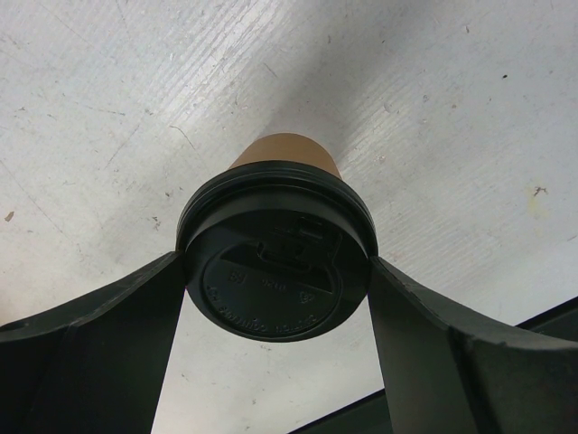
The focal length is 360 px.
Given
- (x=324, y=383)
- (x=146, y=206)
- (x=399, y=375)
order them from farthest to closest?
(x=324, y=383) → (x=146, y=206) → (x=399, y=375)

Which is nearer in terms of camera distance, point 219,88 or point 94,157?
point 219,88

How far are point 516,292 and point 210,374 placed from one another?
282mm

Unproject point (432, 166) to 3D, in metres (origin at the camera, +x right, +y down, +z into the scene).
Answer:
(0.092, -0.034, 0.225)

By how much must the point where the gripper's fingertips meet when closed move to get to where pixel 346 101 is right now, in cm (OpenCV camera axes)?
(4.0, -8.7, 5.8)

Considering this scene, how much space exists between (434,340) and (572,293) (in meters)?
0.271

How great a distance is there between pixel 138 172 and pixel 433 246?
0.214 meters

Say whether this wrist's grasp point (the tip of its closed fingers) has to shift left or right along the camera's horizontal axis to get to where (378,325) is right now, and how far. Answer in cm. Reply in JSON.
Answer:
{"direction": "right", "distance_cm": 3.7}

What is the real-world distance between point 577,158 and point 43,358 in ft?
0.910

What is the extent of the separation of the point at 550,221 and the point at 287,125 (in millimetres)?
190

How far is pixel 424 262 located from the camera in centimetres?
26.4

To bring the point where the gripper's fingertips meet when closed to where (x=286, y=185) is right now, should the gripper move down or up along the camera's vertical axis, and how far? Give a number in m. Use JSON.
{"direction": "up", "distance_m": 0.030}

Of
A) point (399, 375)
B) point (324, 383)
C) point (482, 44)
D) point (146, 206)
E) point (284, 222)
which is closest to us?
point (399, 375)

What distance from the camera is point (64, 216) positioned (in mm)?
262

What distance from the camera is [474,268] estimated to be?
264 millimetres

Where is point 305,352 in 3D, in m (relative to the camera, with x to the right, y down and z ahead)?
(0.017, 0.120, 0.324)

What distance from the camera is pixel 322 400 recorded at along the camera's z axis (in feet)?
1.191

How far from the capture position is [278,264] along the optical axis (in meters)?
0.140

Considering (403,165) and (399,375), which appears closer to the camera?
(399,375)

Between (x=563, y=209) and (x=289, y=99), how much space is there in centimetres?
19.5

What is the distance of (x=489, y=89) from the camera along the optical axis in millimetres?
199

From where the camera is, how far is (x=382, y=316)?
0.396ft

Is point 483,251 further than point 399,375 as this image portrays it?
Yes

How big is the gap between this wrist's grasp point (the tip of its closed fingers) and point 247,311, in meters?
0.026

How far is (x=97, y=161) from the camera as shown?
237mm

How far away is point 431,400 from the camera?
7.9 cm

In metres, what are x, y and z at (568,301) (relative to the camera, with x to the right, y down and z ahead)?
(0.223, 0.064, 0.278)
